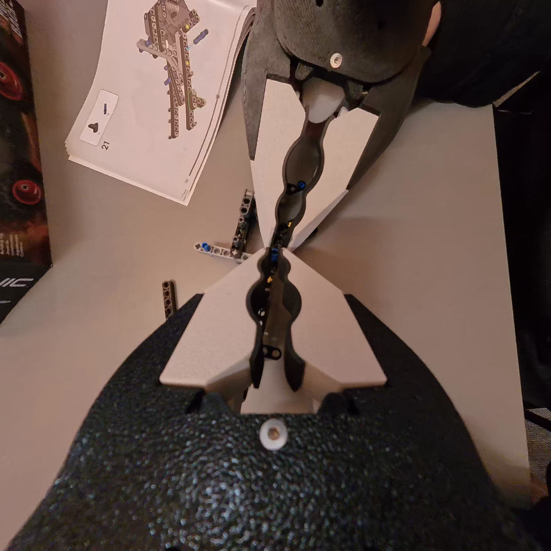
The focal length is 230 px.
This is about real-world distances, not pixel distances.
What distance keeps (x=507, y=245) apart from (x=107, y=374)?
0.405 metres

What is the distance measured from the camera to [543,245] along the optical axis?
0.209 m

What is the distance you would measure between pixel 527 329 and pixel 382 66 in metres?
0.296

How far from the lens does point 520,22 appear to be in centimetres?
16.4

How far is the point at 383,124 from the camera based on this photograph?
12.9 cm

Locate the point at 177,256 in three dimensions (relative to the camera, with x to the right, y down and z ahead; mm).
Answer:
(-93, -18, 219)

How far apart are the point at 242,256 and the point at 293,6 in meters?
0.140

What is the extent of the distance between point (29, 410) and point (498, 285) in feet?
1.464

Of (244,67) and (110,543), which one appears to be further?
(244,67)

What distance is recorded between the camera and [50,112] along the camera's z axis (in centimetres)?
22.7

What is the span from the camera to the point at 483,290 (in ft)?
0.695

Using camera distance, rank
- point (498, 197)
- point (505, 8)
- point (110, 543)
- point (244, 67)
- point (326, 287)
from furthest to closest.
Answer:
point (498, 197), point (505, 8), point (244, 67), point (326, 287), point (110, 543)

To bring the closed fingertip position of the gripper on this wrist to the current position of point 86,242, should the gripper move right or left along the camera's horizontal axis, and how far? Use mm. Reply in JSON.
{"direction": "left", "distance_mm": 180}

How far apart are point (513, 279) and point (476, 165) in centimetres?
12.0

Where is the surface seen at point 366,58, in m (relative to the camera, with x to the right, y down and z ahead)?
(0.045, -0.106, 0.114)

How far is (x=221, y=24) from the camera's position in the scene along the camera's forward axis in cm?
20.2

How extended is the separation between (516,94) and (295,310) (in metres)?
0.393

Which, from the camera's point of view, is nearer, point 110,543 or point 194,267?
point 110,543

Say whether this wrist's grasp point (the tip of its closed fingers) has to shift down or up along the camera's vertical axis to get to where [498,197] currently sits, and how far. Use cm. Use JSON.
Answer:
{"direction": "up", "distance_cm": 5.8}

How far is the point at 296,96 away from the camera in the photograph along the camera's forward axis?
0.413 feet

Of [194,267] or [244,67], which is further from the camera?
[194,267]

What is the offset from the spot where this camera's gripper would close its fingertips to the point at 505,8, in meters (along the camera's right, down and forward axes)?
(0.157, -0.168, 0.005)

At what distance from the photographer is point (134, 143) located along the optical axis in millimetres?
223

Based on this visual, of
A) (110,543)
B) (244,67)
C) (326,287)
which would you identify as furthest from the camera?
(244,67)

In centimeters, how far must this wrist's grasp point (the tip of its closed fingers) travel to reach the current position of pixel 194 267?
10.1

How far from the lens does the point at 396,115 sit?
127mm

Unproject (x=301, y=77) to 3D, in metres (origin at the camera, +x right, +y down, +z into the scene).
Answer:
(0.013, -0.104, 0.121)
